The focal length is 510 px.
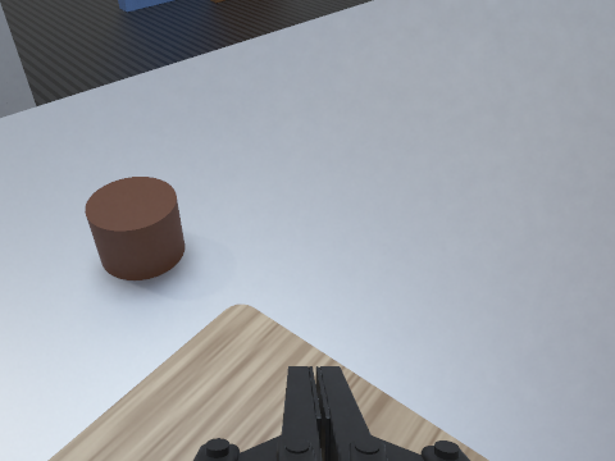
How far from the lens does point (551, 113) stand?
0.34m

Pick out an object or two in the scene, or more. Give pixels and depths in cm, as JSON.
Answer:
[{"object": "cylinder", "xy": [136, 227], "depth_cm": 19.5}]

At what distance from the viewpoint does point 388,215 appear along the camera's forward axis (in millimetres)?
250

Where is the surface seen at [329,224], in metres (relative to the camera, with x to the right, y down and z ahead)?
(0.011, -0.003, 0.244)

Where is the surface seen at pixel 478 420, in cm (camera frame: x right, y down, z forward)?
(5.6, 6.3, 16.9)

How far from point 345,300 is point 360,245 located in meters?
0.04

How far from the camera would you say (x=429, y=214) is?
25.2 centimetres

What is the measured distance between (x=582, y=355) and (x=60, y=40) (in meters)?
2.34

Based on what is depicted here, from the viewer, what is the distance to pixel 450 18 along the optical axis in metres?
0.47

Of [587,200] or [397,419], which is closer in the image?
[397,419]

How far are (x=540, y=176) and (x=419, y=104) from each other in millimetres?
97

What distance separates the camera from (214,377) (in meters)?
0.18

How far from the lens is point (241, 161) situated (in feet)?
0.93

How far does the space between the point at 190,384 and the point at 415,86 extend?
271 millimetres

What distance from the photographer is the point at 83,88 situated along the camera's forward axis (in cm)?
171.4

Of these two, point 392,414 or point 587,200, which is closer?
point 392,414

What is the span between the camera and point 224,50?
408 millimetres

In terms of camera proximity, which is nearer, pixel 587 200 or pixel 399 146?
pixel 587 200
